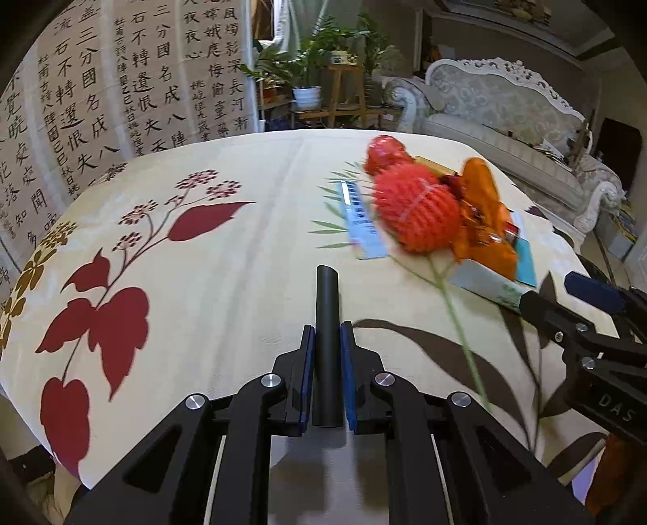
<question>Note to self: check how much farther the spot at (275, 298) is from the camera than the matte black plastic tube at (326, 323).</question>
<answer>0.8 inches</answer>
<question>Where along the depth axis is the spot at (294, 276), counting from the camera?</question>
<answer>6.2 inches</answer>
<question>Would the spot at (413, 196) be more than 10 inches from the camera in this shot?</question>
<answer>no</answer>
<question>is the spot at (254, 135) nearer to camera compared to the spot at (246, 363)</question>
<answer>no</answer>
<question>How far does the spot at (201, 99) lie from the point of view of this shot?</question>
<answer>29.2 inches</answer>
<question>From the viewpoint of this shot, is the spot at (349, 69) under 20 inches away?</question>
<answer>no</answer>
